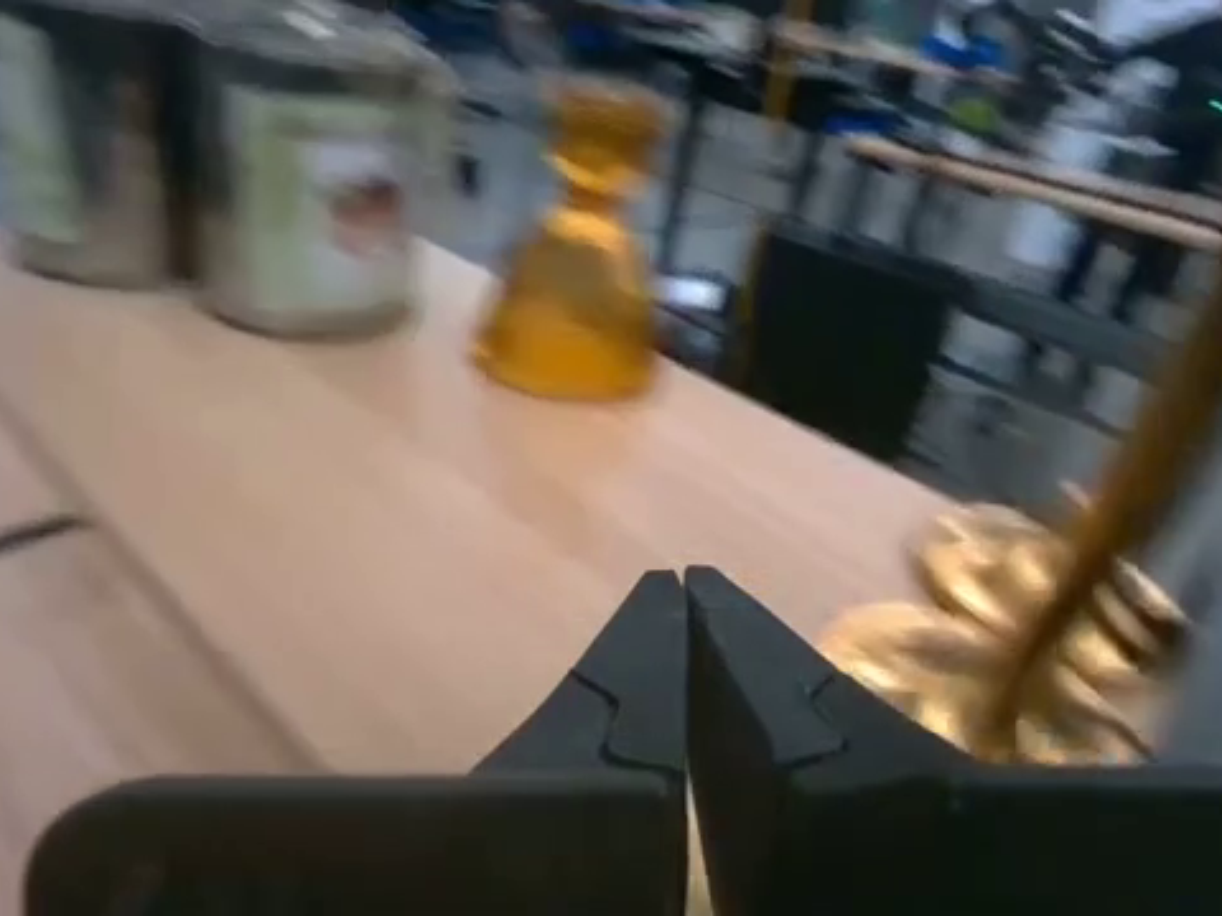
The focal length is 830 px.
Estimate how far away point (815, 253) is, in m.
2.233
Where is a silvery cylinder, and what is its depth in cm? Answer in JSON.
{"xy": [329, 97], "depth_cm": 24.2}
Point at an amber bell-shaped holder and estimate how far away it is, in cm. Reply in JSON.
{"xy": [566, 334], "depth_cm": 27.2}
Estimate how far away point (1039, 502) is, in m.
2.424
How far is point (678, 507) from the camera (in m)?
0.227
